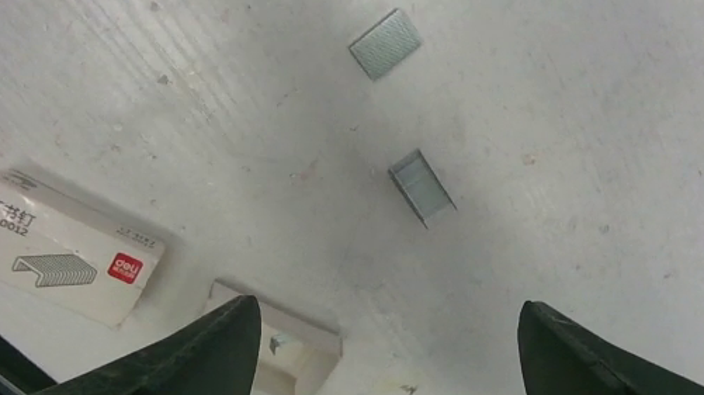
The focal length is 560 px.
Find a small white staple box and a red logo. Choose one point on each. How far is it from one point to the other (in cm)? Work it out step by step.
Small white staple box: at (51, 245), depth ≈ 16.7 cm
Red logo: at (125, 266), depth ≈ 17.4 cm
Difference in the image plane ≈ 2.1 cm
Depth difference = 17.4 - 16.7 = 0.7 cm
Total distance = √(difference in the image plane² + depth difference²) = √(2.1² + 0.7²) = 2.2 cm
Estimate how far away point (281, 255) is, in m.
0.197
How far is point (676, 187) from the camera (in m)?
0.207
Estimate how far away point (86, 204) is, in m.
0.180
